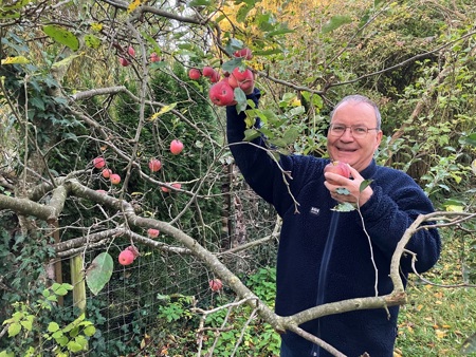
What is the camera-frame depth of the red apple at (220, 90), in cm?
114.7
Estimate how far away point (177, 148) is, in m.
2.090
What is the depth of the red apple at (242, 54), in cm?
102.8
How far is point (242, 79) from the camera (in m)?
1.173
